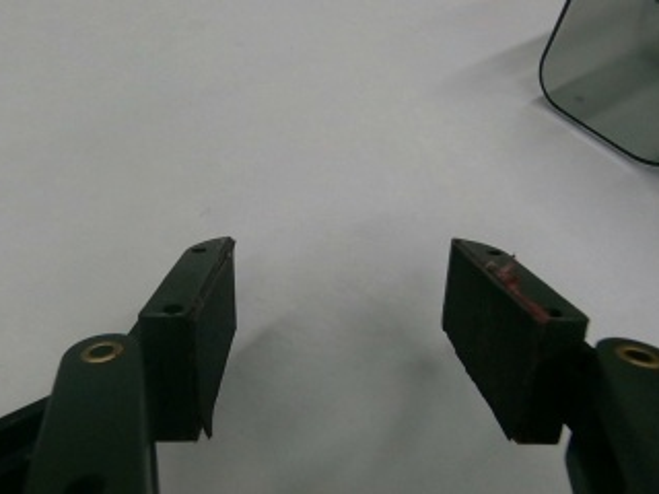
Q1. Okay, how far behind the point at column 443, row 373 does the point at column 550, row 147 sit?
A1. 51 mm.

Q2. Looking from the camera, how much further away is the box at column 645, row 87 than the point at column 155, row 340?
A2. 80 mm.

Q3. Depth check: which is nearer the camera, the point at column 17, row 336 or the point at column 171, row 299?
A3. The point at column 171, row 299.

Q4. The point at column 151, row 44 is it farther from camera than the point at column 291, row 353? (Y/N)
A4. Y.

